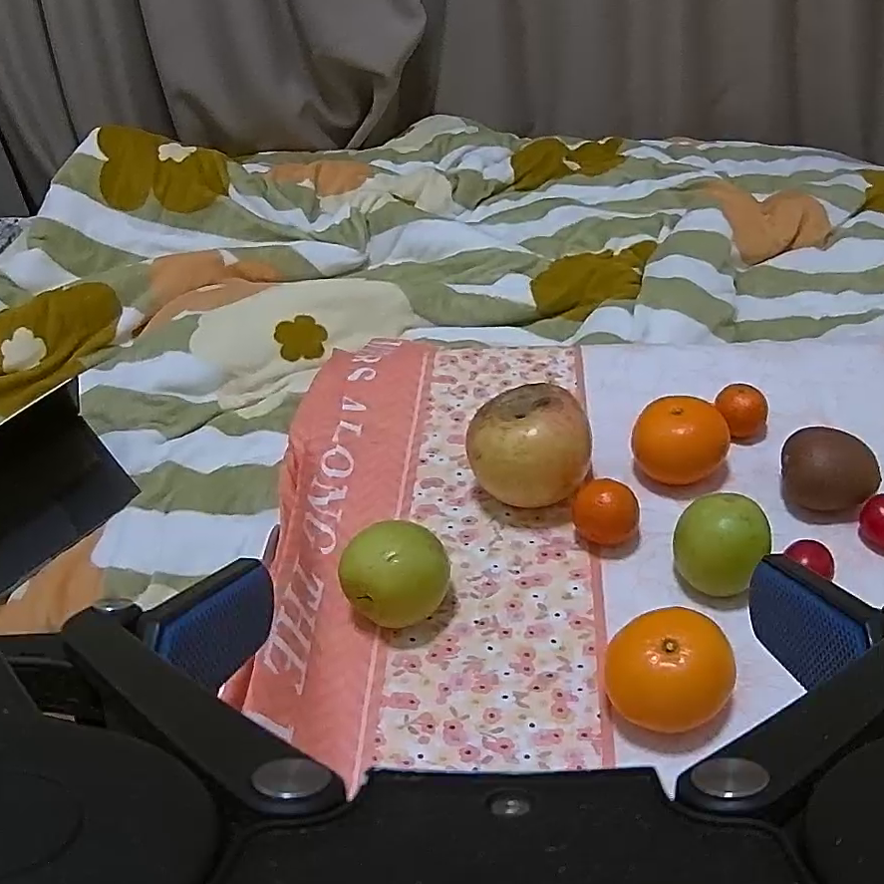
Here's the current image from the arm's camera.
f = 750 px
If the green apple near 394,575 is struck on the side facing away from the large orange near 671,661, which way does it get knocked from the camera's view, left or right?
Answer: right
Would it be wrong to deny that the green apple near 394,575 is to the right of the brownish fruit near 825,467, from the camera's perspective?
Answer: no
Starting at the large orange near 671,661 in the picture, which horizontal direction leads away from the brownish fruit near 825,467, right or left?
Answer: left
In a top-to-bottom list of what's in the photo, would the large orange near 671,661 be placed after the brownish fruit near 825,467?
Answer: yes
